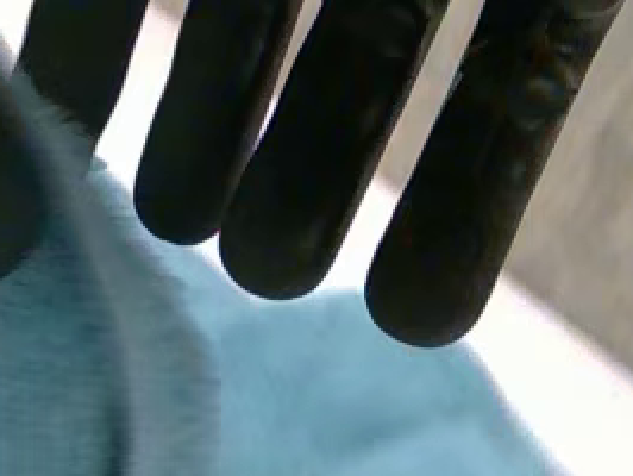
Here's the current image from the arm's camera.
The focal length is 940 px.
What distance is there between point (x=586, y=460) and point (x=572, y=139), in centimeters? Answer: 24.6 cm
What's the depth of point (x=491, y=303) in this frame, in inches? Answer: 25.8 in
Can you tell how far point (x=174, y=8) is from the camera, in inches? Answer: 33.5 in
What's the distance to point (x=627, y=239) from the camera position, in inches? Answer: 26.4 in
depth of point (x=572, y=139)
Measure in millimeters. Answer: 687 mm
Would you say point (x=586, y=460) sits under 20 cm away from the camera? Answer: no
